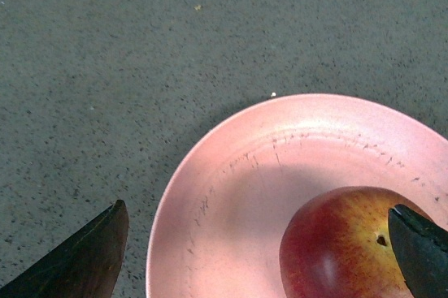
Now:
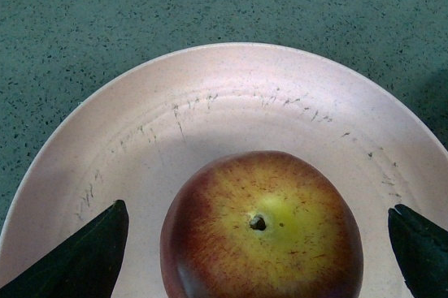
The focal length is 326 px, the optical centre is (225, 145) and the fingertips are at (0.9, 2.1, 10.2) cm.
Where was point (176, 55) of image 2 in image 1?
[282, 99]
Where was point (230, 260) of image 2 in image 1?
[367, 264]
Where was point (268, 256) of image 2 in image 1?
[394, 265]
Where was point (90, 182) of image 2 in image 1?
[206, 195]
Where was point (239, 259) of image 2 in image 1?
[373, 264]
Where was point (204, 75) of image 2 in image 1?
[300, 117]
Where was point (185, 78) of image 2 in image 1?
[286, 118]
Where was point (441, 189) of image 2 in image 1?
out of view
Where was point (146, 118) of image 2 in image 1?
[251, 148]
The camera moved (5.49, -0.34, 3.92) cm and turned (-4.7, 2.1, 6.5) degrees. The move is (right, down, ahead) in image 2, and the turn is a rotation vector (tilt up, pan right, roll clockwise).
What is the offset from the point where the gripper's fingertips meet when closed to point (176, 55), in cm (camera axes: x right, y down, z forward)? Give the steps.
Same point in image 1: (282, 99)
Lens distortion: small
With the camera's turn undone = (282, 99) rotated by (4.7, -2.1, -6.5) degrees = (263, 66)
Shift in x = 263 - 176 = 87 px
Pixels from centre = 263 - 225 = 38 px
Depth = (focal length * move right - pixels from centre * move ahead) / shift = (326 * 5.49 - 38 * 3.92) / 87 = (1789.74 - 148.96) / 87 = 1640.78 / 87 = 18.9 cm
Right of the camera = (x - centre x) * depth / focal length = (176 - 225) * 18.9 / 326 = -2.8 cm
Down from the camera = (y - centre y) * depth / focal length = (55 - 145) * 18.9 / 326 = -5.2 cm
Offset = (right, down, depth) - fingertips = (-2.8, -5.2, 18.9) - (0.9, 2.1, 10.2) = (-3.7, -7.3, 8.7) cm
If I closed now, would that point be between the fingertips? no
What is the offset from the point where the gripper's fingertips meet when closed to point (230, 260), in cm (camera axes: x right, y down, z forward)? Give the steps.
Same point in image 1: (367, 264)
Lens distortion: small
With the camera's turn undone = (367, 264) rotated by (4.7, -2.1, -6.5) degrees = (360, 218)
Shift in x = 360 - 230 = 130 px
Pixels from centre = 360 - 225 = 135 px
Depth = (focal length * move right - pixels from centre * move ahead) / shift = (326 * 5.49 - 135 * 3.92) / 130 = (1789.74 - 529.2) / 130 = 1260.54 / 130 = 9.7 cm
Right of the camera = (x - centre x) * depth / focal length = (230 - 225) * 9.7 / 326 = 0.1 cm
Down from the camera = (y - centre y) * depth / focal length = (260 - 145) * 9.7 / 326 = 3.4 cm
Offset = (right, down, depth) - fingertips = (0.1, 3.4, 9.7) - (0.9, 2.1, 10.2) = (-0.8, 1.3, -0.5) cm
If I closed now, would that point be between the fingertips? yes
